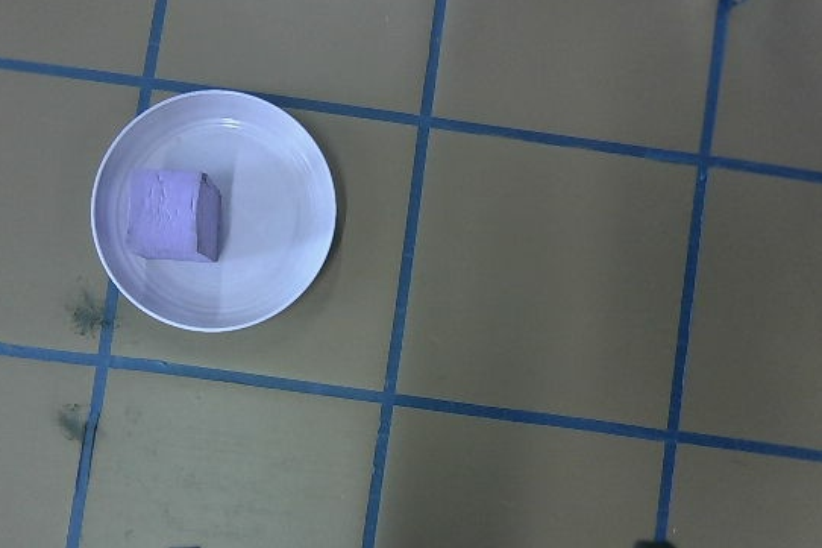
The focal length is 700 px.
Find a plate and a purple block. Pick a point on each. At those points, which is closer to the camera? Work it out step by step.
Plate: pixel (257, 154), depth ≈ 59.7 cm
Purple block: pixel (176, 204), depth ≈ 53.3 cm
Depths: 53.3 < 59.7
Closer: purple block
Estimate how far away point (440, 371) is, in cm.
59.1
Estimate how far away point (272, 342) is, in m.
0.591
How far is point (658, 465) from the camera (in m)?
0.588
